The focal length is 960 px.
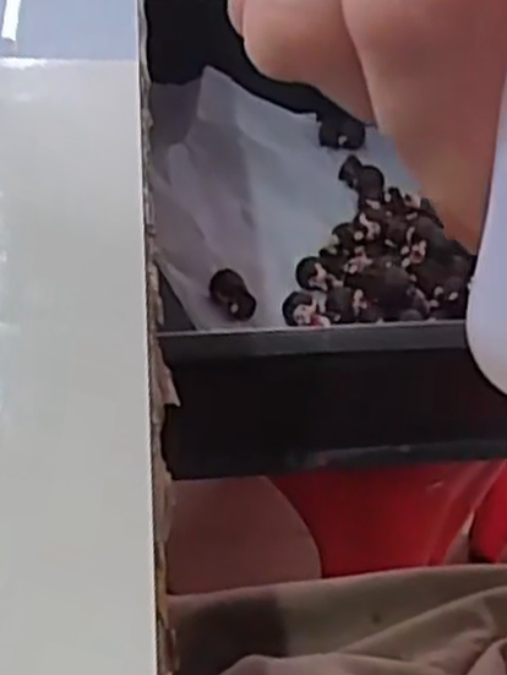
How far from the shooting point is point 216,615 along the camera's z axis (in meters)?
0.38

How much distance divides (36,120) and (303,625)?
221mm

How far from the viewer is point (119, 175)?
12.16 inches

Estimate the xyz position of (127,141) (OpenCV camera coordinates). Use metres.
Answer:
(-0.041, -0.063, 0.320)

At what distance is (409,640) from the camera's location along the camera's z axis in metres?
0.36

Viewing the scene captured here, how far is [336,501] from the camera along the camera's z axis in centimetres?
68.7

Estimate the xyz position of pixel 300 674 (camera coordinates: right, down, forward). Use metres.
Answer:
(0.016, 0.111, 0.308)

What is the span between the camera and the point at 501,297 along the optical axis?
0.12m

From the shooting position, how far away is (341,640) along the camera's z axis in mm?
389

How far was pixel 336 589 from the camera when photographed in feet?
1.30

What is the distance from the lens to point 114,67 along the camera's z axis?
0.34 m

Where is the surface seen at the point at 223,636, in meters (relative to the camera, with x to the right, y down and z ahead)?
(-0.012, 0.120, 0.377)

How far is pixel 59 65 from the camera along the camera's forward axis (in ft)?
1.13
